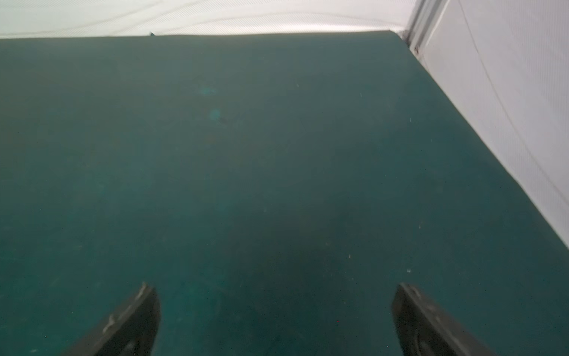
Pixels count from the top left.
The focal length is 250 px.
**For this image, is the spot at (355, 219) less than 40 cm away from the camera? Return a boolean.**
true

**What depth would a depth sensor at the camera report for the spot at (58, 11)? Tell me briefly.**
Approximately 33.9 cm.

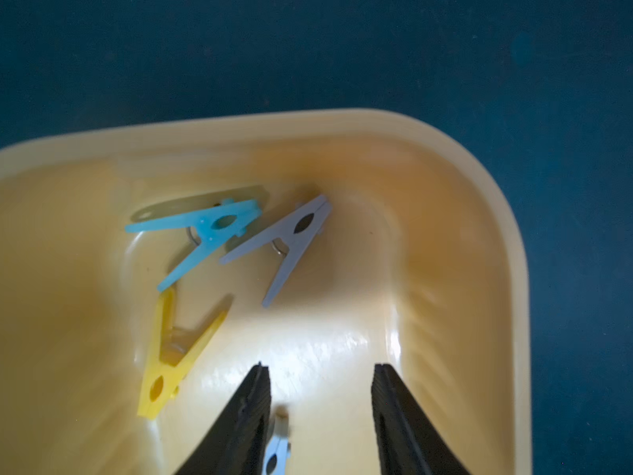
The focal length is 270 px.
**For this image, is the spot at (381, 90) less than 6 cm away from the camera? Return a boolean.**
false

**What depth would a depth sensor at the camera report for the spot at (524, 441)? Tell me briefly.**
Approximately 8.9 cm.

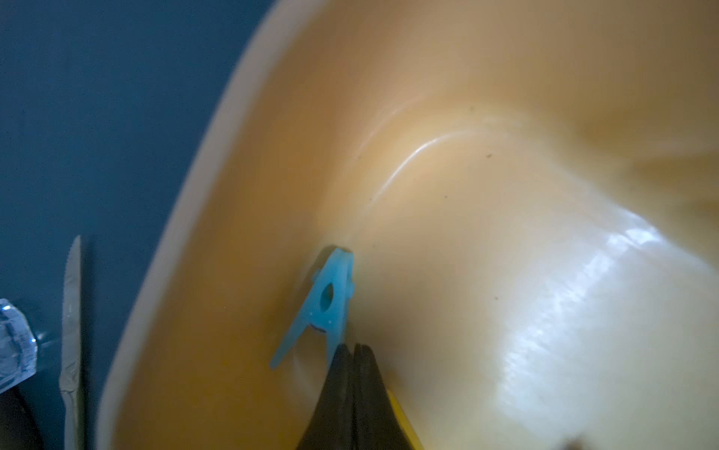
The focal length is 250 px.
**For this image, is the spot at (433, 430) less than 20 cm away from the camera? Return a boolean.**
true

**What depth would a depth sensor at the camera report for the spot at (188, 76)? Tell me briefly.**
Approximately 11.2 cm.

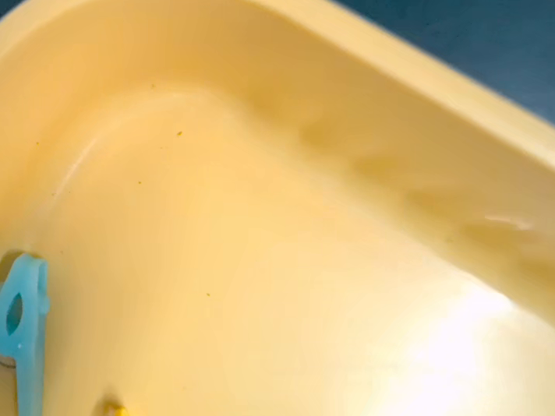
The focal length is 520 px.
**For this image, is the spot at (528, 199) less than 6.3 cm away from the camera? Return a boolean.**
false

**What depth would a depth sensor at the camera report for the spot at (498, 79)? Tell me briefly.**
Approximately 16.9 cm.

